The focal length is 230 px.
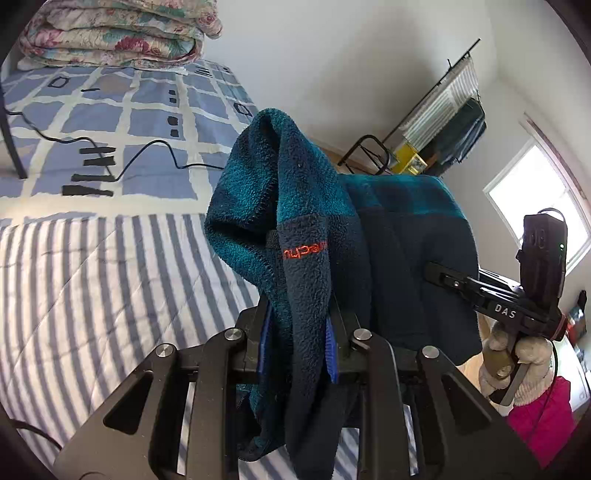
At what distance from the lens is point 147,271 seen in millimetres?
198

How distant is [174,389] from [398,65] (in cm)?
223.8

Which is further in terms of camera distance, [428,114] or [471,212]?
[471,212]

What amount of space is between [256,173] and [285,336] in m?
0.08

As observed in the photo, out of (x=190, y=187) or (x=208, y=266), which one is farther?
(x=190, y=187)

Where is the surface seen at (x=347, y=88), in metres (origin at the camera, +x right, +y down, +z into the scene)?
(0.429, -1.158, 1.531)

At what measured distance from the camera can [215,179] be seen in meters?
0.35

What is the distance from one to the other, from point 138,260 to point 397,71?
220.2 centimetres

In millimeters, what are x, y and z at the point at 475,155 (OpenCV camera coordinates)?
(2606, -1114, 2375)

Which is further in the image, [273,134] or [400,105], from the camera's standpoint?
[400,105]

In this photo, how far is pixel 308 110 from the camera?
1604mm

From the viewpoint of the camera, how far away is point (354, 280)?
10.8 centimetres

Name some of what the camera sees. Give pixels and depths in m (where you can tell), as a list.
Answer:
- blue checked sheet (148, 118): 0.343 m
- grey-striped cover (92, 295)

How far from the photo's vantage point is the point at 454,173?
2.66 metres

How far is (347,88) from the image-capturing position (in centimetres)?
153.1

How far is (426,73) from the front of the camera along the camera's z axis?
1.54 meters

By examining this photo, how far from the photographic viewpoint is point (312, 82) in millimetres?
1388

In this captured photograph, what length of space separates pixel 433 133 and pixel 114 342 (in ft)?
8.12
